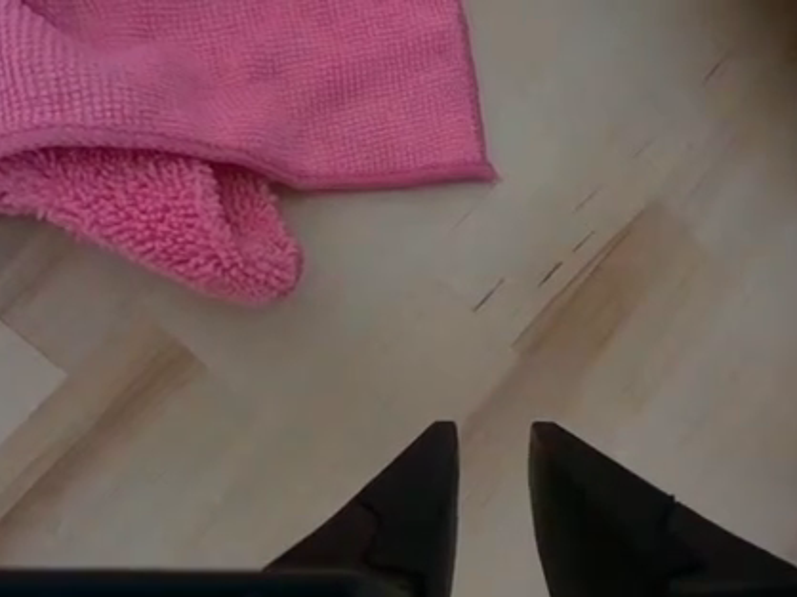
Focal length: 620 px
Please tell me the depth of the pink cloth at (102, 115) as seen from the camera. Measure in cm. 13.1 cm
Is the pink cloth left or right of the gripper, and by how much? Measure in cm. left: 8.3 cm
